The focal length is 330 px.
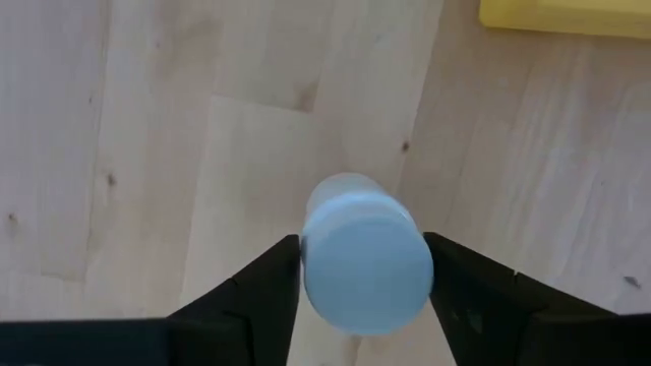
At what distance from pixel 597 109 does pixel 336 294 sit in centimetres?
15.7

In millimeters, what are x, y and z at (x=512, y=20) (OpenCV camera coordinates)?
(78, -70, 138)

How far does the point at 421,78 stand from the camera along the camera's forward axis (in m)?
0.15

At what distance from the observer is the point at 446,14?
0.484 feet

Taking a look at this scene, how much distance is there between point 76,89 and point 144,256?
8.3 centimetres

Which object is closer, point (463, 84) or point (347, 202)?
point (347, 202)

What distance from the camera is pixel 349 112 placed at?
0.15 metres

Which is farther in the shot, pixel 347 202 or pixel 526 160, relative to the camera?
pixel 526 160

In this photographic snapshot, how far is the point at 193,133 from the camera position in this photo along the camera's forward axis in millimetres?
151

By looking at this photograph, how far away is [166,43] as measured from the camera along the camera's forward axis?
0.476ft

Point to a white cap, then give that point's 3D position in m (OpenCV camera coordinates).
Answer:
(367, 253), at (0.010, 0.018, 0.087)

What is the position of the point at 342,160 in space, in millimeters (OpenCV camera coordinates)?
(7, -12, 156)

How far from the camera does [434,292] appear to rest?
94 mm

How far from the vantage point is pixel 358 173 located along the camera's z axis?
0.516ft

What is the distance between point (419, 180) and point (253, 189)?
3.12 inches

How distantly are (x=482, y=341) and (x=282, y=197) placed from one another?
0.349ft

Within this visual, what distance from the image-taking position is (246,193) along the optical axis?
15.7cm

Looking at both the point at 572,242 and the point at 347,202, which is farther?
the point at 572,242
